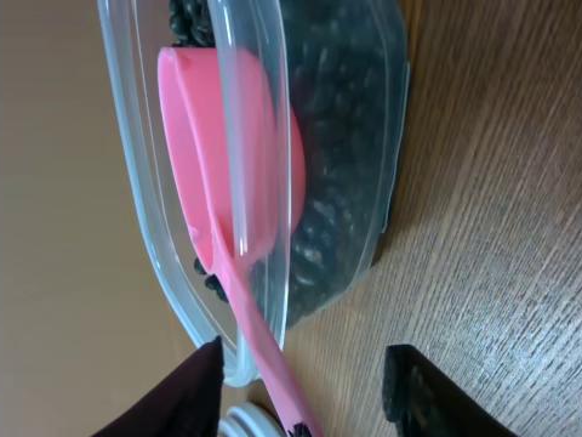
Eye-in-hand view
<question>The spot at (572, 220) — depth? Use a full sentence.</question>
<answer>The distance between the camera and the spot at (572, 220) comes out to 102 millimetres.</answer>
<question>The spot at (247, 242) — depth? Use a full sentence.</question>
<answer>The distance between the camera and the spot at (247, 242) comes out to 100 millimetres.</answer>
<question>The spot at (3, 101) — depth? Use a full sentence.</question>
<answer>The distance between the camera and the spot at (3, 101) comes out to 391 millimetres.</answer>
